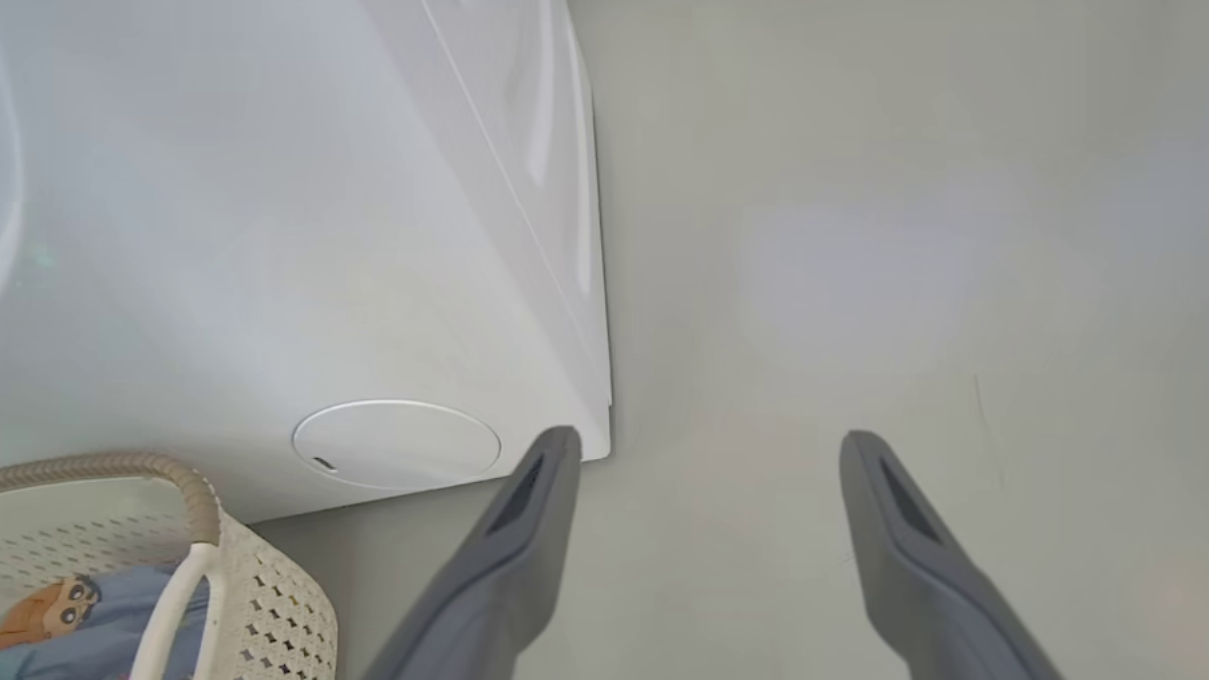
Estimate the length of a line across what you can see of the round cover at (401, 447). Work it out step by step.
Physical size ≈ 10.3 cm
Edges: (293, 447), (500, 447)
Size in the image = 500 - 293 = 207 px
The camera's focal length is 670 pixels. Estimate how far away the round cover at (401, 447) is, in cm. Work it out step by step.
Depth = focal length · physical size / size in the image = 670 · 10.3 / 207 = 33.3 cm
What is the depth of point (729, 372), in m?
0.436
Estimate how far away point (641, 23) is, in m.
0.705
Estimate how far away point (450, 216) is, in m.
0.224
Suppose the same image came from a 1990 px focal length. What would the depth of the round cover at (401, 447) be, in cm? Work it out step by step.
Depth = focal length · physical size / size in the image = 1990 · 10.3 / 207 = 99.0 cm
